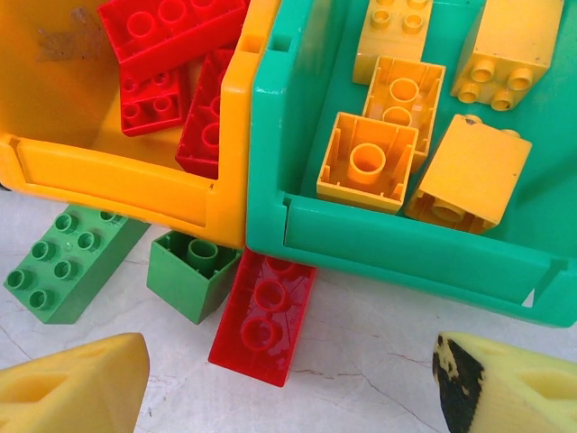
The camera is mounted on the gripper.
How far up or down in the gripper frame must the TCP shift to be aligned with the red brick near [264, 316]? 2.7 centimetres down
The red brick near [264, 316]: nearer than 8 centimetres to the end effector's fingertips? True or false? true
